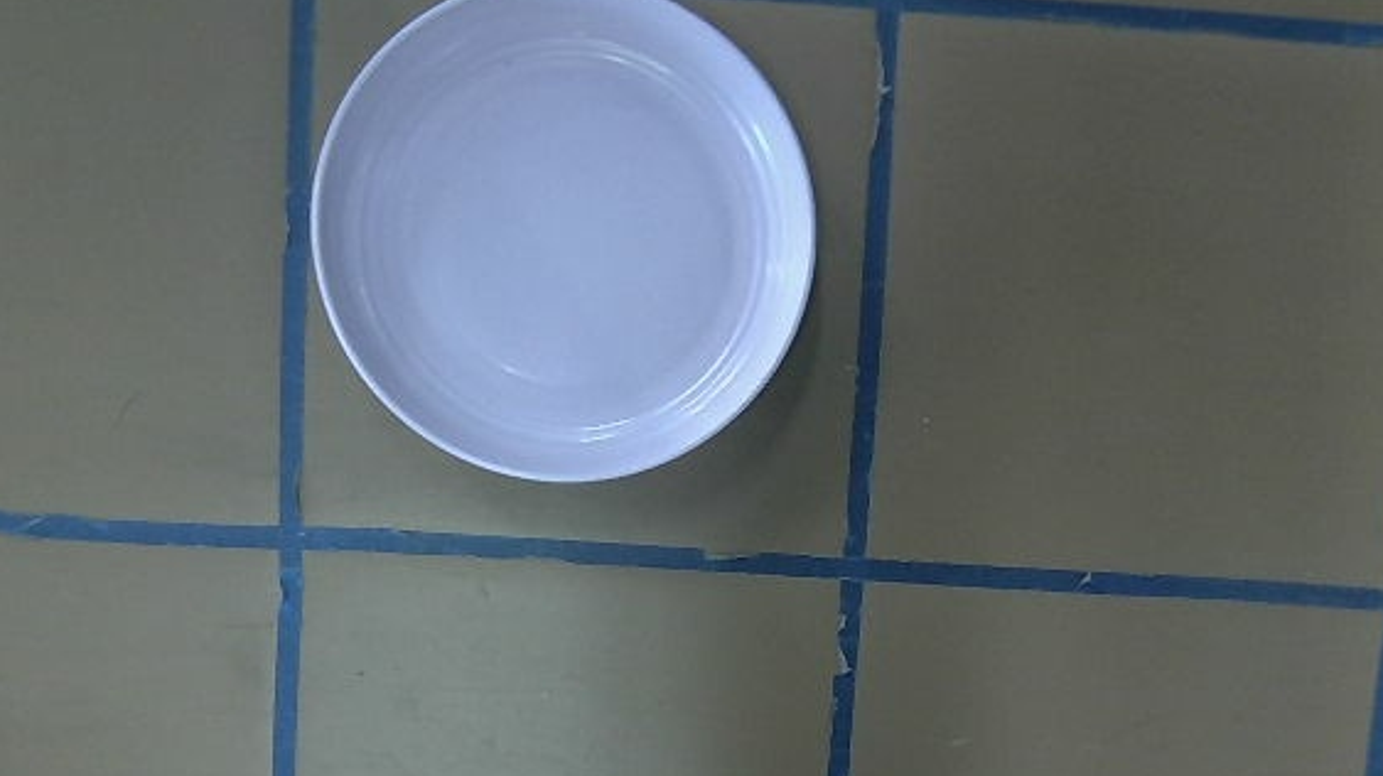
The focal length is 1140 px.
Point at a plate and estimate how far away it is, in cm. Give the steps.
Location: (568, 219)
Opposite edges: (313, 228), (814, 228)
Size in the image = 814 − 313 = 501 px
Real size ≈ 20.2 cm
Depth = focal length × real size ÷ size in the image = 1140 × 20.2 ÷ 501 = 46.0 cm
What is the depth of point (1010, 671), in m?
0.503
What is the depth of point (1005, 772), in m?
0.507
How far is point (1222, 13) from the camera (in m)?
0.481
